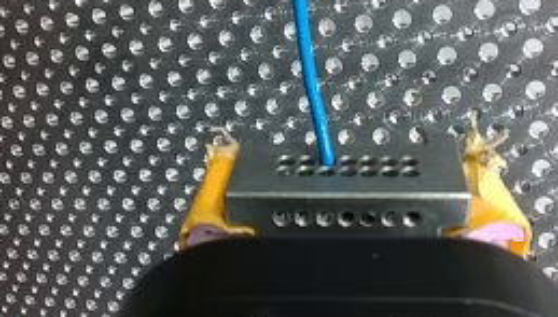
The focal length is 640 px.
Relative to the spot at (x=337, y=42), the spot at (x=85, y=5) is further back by 6.2 centimetres.
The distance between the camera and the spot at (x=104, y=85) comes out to 40.1 centimetres.
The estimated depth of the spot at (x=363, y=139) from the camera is 34.2 centimetres.
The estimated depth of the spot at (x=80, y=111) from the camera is 41.7 centimetres.
